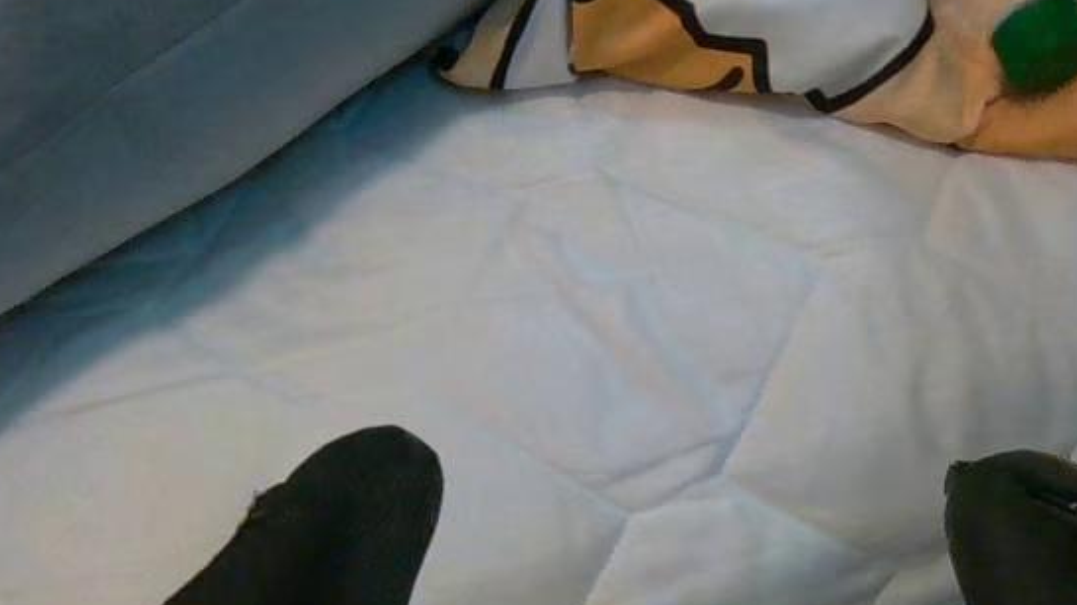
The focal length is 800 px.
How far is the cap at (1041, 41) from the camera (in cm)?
26.7
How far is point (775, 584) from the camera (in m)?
0.285
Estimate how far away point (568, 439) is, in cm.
27.6
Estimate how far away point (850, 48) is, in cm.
27.6
